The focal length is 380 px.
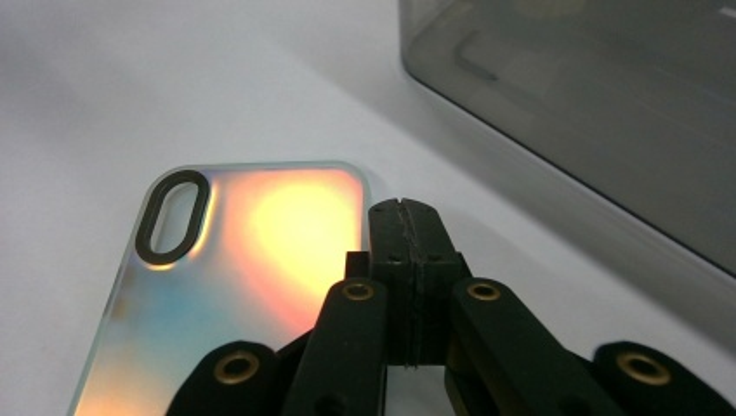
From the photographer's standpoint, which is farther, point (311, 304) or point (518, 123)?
point (518, 123)

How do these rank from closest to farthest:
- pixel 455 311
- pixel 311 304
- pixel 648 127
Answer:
pixel 455 311 → pixel 311 304 → pixel 648 127

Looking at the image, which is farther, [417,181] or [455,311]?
[417,181]

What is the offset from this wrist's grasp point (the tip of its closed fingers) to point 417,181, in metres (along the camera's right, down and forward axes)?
(0.008, -0.018, 0.016)

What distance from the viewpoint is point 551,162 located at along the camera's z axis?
0.410 ft

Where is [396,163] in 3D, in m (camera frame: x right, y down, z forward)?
(0.011, -0.016, 0.132)

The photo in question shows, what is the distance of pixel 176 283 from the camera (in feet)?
0.392

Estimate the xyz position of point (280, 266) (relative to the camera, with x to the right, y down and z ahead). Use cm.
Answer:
(-2.7, 1.8, 11.7)

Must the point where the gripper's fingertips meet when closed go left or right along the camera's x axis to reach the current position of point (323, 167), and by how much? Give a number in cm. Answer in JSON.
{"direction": "left", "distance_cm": 2.4}

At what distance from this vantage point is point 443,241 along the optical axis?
3.28 inches

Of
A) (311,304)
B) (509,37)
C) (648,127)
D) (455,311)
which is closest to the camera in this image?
(455,311)

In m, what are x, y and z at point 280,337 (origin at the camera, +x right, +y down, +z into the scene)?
(-0.022, 0.032, 0.094)

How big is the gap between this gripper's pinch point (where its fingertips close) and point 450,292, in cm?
3.7

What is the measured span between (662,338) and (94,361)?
16.1cm

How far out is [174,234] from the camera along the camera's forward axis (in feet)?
0.417

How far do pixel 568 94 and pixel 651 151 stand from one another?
0.033 m

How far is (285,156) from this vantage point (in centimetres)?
13.7

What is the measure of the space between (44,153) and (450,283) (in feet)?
0.545

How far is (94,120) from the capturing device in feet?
0.505

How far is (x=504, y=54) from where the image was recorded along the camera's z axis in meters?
0.146

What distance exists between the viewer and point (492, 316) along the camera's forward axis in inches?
2.51

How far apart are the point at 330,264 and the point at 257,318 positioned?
30mm

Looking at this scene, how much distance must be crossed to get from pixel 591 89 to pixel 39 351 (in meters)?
0.202

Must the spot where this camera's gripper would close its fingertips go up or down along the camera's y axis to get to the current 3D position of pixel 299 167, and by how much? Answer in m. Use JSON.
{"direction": "up", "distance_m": 0.023}

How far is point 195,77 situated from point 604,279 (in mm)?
169

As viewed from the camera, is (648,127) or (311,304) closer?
(311,304)

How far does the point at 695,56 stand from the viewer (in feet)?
0.460
